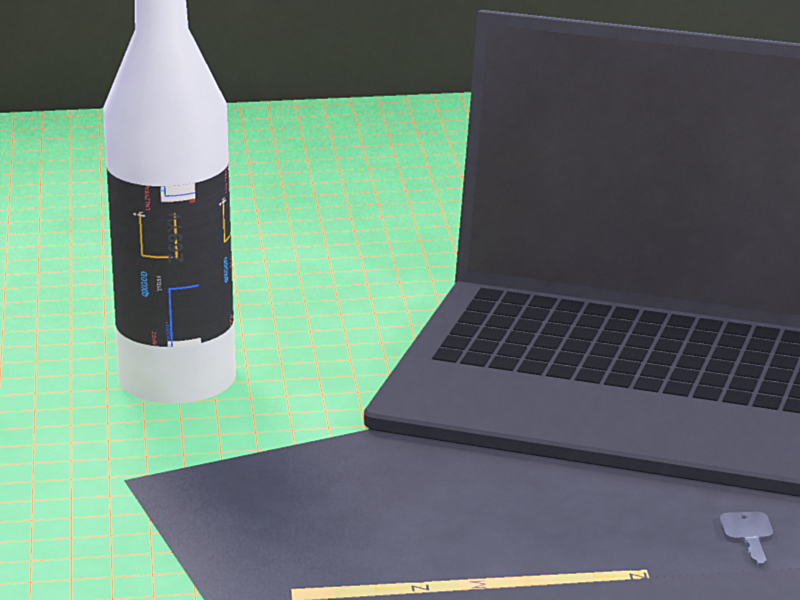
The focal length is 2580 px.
Between the laptop seen at (621, 257) and the key seen at (748, 532), the lens is nearest to the key.
The spot at (430, 91) is at a depth of 2.12 m.
The vector from the laptop seen at (621, 257) to the key seen at (748, 532) has a length of 0.30 m.
The distance from the camera to the spot at (776, 175) is 1.69 m.
From the camera, the spot at (378, 108) is more distant than the spot at (777, 239) by 0.40 m.
